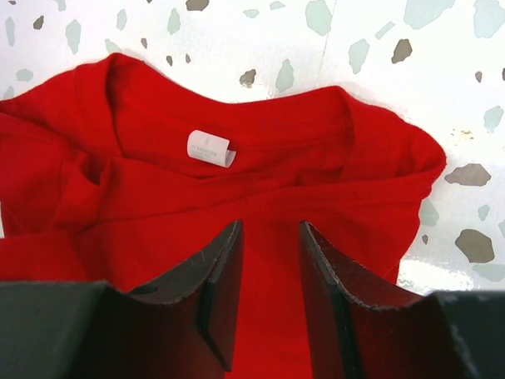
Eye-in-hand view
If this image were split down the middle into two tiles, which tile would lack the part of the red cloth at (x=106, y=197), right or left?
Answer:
Right.
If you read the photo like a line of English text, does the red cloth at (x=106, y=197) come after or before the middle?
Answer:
Before.
